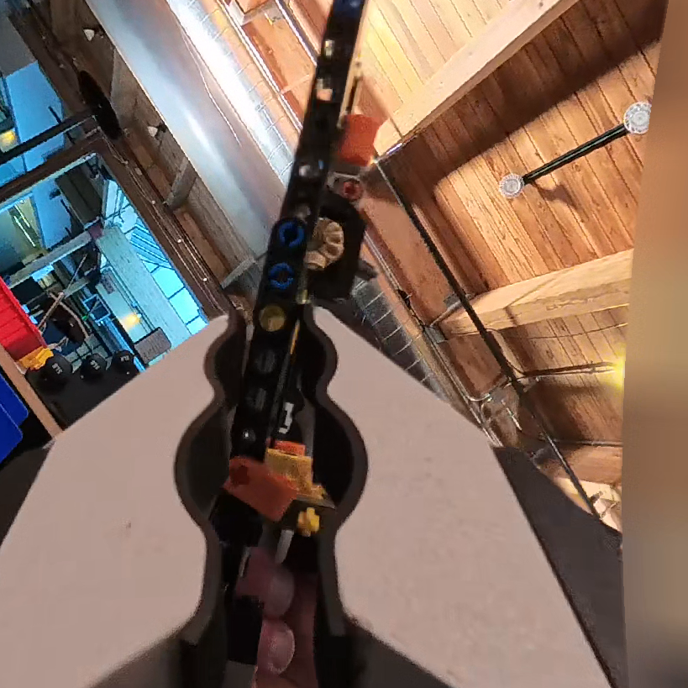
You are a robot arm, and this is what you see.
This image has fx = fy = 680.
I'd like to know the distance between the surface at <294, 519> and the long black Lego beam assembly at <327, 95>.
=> approximately 96 mm
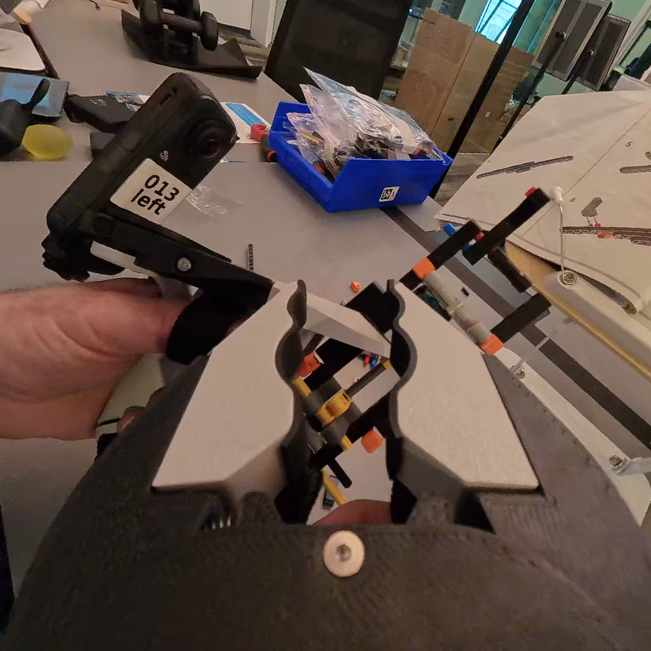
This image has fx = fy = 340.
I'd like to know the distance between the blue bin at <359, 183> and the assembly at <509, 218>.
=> approximately 451 mm
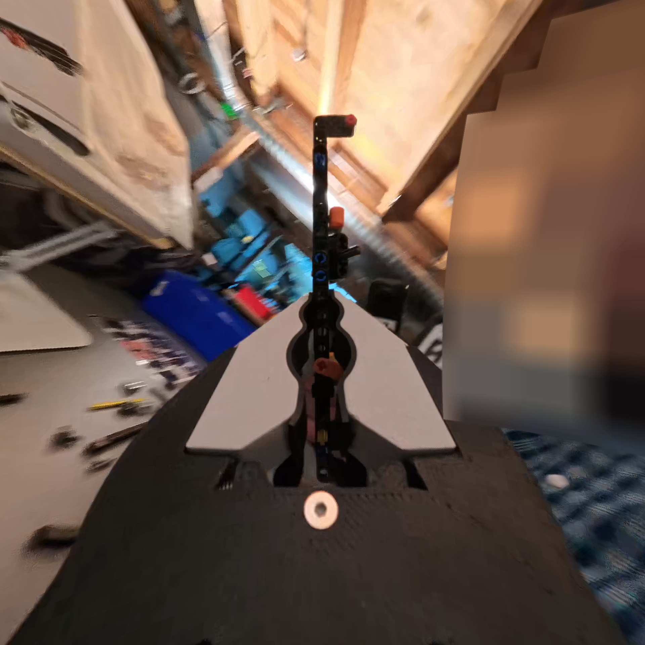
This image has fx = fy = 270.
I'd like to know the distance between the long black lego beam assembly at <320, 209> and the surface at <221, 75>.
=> approximately 4762 mm
